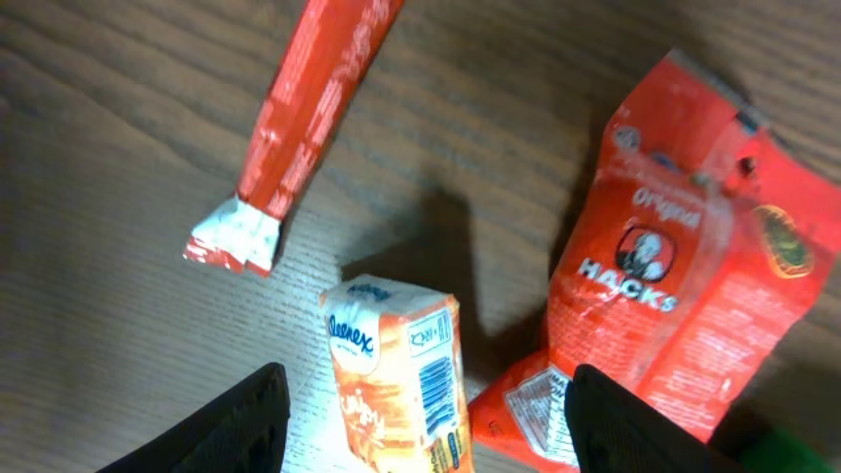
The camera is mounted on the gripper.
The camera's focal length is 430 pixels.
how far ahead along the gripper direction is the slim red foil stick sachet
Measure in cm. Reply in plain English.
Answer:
Around 9 cm forward.
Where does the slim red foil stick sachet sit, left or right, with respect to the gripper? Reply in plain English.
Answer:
The slim red foil stick sachet? left.
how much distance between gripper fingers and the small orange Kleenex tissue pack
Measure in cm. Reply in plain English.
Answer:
That's about 4 cm.
